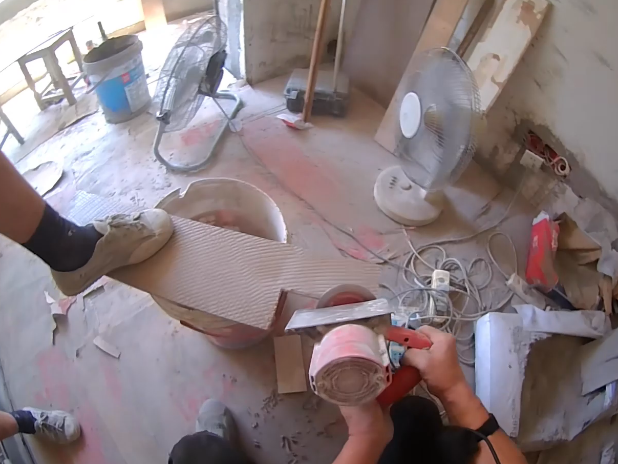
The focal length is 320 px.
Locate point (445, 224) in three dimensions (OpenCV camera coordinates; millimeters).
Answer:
(483, -25, 1050)

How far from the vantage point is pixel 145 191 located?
103.6 cm

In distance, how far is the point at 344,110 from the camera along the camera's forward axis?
1.26 m

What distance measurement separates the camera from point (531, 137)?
3.114 feet

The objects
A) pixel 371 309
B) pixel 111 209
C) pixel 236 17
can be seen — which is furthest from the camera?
pixel 236 17

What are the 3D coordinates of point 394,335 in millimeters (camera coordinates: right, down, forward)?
(119, 145, 416)

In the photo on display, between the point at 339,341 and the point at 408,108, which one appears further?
the point at 408,108

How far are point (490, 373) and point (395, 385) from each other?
460mm

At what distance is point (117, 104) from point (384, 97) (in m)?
1.25

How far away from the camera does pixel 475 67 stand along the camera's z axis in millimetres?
880

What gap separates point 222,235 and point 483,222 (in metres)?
0.98

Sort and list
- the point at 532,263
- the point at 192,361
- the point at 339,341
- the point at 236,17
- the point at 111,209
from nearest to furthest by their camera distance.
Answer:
the point at 339,341, the point at 111,209, the point at 192,361, the point at 532,263, the point at 236,17

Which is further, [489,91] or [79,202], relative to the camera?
[489,91]

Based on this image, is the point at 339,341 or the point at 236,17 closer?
the point at 339,341

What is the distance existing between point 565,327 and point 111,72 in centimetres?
190.0

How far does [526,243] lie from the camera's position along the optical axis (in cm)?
99.8

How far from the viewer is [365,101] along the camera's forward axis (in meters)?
1.37

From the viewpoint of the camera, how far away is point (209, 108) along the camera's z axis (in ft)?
4.19

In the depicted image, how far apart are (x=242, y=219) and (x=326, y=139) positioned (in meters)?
0.65

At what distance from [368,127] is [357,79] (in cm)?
28.3

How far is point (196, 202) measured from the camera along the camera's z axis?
0.67m

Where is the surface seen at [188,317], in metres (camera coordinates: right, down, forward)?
(-0.208, 0.147, 0.501)

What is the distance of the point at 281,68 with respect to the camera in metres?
1.44
